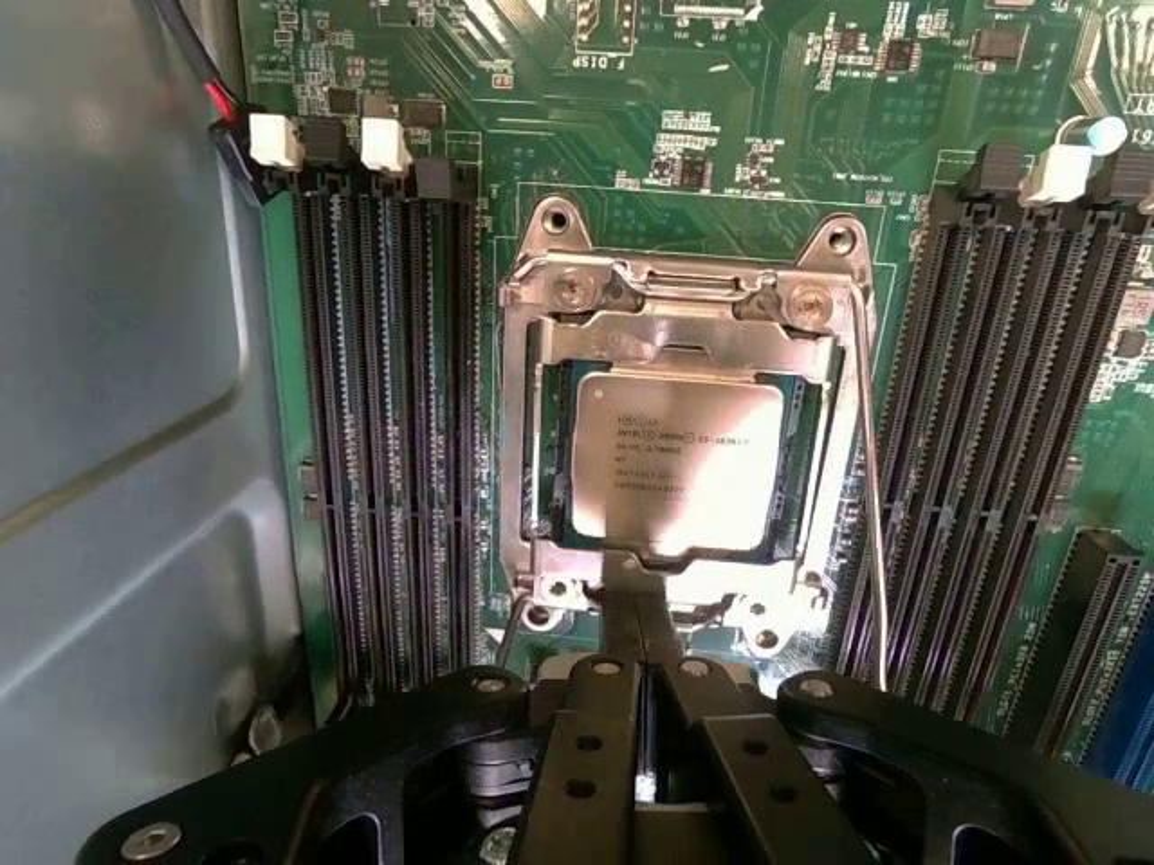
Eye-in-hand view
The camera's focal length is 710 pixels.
* **the thin socket lever distance from viewpoint:** 15.8 cm
* **the cpu - width:** 4.3 cm
* **camera range to the cpu:** 15.0 cm
